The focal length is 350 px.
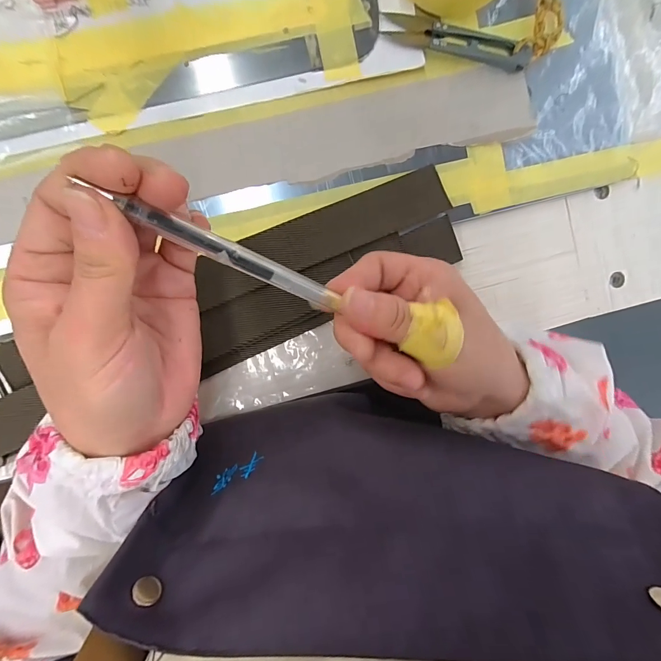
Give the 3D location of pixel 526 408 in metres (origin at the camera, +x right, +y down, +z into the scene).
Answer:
(0.102, 0.041, 0.184)

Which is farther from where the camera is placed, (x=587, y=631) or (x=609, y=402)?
(x=609, y=402)

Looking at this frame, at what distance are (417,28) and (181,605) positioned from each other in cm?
35.3

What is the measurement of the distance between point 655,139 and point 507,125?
0.118 m

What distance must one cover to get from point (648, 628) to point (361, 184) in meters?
0.253

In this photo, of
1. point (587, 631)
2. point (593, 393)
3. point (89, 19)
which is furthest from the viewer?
point (89, 19)

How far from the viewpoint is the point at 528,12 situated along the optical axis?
9.58 inches

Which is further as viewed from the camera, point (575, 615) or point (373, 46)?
point (373, 46)

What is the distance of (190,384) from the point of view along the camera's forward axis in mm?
165

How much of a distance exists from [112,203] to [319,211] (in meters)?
0.153

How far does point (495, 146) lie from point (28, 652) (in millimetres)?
404

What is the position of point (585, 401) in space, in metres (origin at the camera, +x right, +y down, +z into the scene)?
(0.136, 0.038, 0.189)

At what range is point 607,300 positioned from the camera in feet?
0.890

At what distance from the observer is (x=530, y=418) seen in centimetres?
18.7

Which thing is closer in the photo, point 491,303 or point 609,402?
point 609,402

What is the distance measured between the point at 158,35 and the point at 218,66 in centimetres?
4.2

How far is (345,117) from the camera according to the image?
0.784 ft

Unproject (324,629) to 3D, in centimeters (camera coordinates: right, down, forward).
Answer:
(-0.2, 10.7, 12.6)

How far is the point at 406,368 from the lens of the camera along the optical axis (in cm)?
16.9

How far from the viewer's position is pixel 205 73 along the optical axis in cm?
23.3

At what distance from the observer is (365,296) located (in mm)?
160

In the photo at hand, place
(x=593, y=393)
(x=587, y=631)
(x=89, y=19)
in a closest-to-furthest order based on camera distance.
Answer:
1. (x=587, y=631)
2. (x=593, y=393)
3. (x=89, y=19)

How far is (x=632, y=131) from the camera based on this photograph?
10.23 inches
